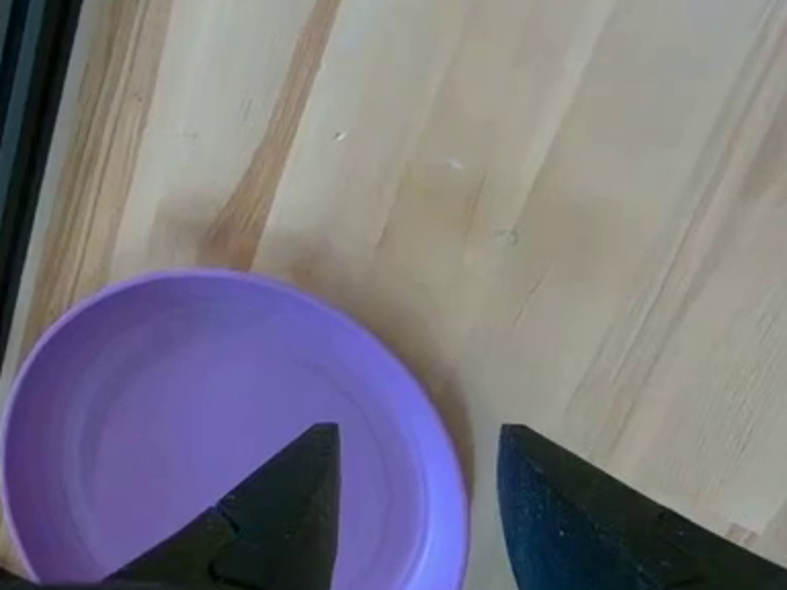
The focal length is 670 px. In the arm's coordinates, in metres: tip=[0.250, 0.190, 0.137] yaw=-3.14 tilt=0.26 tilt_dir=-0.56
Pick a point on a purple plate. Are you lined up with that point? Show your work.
Purple plate: at (222, 468)
Going straight down, the gripper lands at: (483, 309)
Offset right in the image ~ -0.109 m
Offset up in the image ~ -0.073 m
Image right, in the arm's axes = (cos(yaw), sin(yaw)) = (cos(-3.14), sin(-3.14)) = (-1.000, -0.002)
Image up, in the arm's axes = (-sin(yaw), cos(yaw)) = (0.002, -1.000)
Move = offset right * image right + offset up * image up = -0.109 * (-1.000, -0.002) + (-0.073) * (0.002, -1.000) = (0.109, 0.073) m
New position = tip + move = (0.250, 0.190) + (0.109, 0.073) = (0.359, 0.263) m
Distance to move = sqrt(0.109**2 + 0.073**2) = 0.131 m
Lined up (within 0.02 m)? 0.131 >= 0.02, so no
